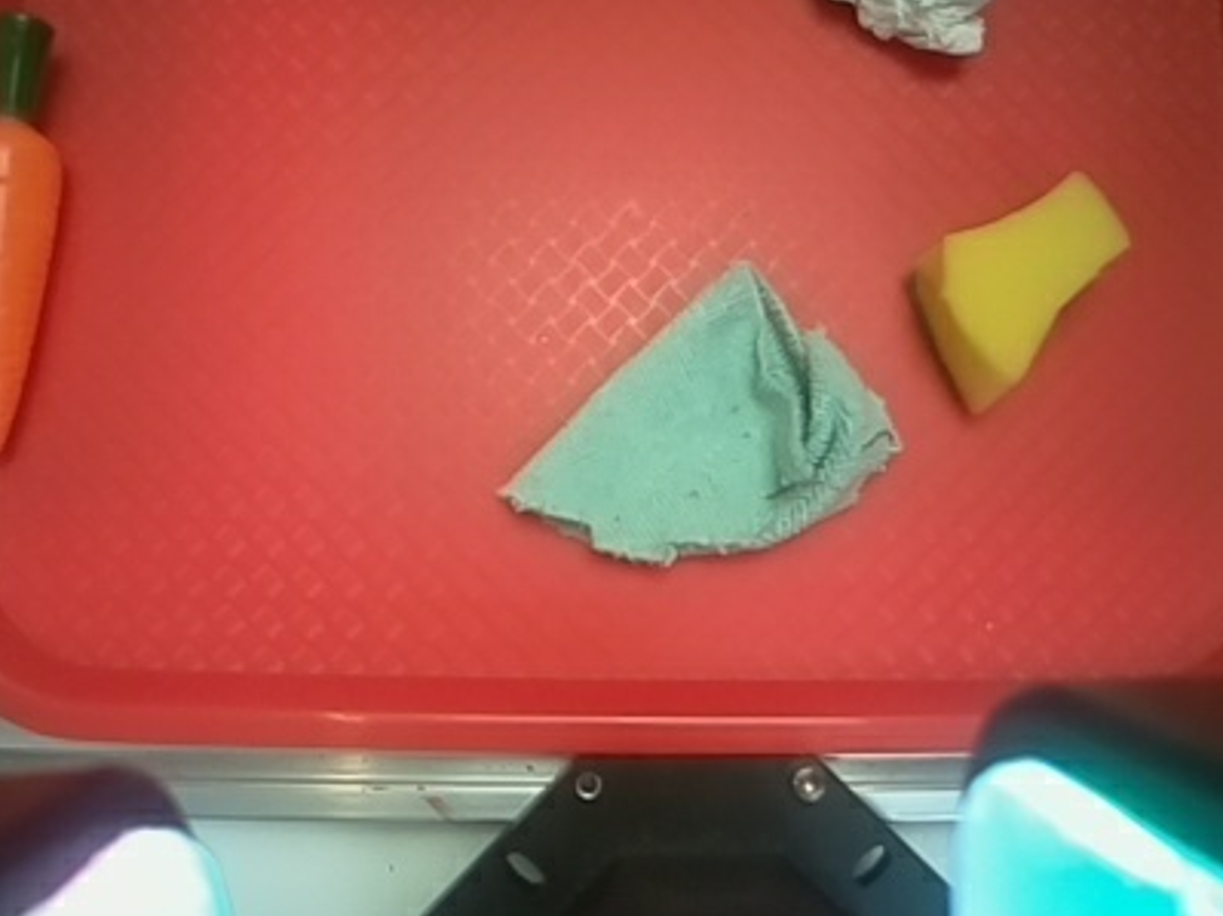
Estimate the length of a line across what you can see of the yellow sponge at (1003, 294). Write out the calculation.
True size ~ 6.1 cm
Endpoints: (934, 347), (1115, 211)
Apparent size = sqrt((1115 - 934)**2 + (347 - 211)**2) = 226 px
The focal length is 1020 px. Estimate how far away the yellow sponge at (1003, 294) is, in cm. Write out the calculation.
Distance from the camera = focal length * true size / apparent size = 1020 * 6.1 / 226 = 27.5 cm
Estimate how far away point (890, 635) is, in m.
0.29
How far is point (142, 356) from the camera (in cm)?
29.7
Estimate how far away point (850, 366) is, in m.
0.28
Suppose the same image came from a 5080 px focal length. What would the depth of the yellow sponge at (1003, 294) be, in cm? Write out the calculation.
Distance from the camera = focal length * true size / apparent size = 5080 * 6.1 / 226 = 137.1 cm
